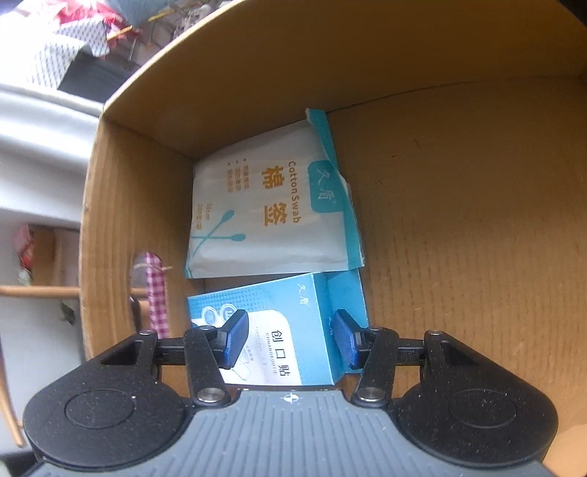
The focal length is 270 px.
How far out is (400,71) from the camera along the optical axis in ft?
0.414

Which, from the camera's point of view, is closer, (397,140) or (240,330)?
(240,330)

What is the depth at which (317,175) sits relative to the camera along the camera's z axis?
0.544ft

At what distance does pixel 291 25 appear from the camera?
0.315 ft

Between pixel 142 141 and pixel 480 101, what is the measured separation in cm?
23.4

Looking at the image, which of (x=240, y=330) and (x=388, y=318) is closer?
(x=240, y=330)

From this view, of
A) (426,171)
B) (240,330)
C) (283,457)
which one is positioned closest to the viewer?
(283,457)

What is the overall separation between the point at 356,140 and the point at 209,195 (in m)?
0.112

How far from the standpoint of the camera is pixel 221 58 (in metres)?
0.113

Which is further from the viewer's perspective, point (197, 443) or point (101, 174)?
point (101, 174)

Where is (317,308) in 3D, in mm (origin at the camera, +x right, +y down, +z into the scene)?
(13, 32, 145)

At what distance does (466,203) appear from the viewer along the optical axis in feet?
0.426

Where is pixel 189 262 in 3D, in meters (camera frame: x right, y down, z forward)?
(-0.076, 0.010, 0.195)

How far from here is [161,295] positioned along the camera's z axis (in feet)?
0.577

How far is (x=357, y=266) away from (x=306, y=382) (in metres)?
0.072

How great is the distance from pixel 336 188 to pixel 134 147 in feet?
0.471

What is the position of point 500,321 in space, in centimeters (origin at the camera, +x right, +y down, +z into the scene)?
(11.5, 4.0, 11.5)

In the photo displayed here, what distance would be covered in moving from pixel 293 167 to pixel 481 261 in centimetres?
12.9

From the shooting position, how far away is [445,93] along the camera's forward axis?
13.5 centimetres

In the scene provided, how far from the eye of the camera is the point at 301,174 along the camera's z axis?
17.1 cm

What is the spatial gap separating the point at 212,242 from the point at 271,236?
0.045 meters

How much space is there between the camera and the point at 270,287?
15.9cm

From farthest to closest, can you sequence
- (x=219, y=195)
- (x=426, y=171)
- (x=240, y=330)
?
(x=219, y=195) > (x=426, y=171) > (x=240, y=330)
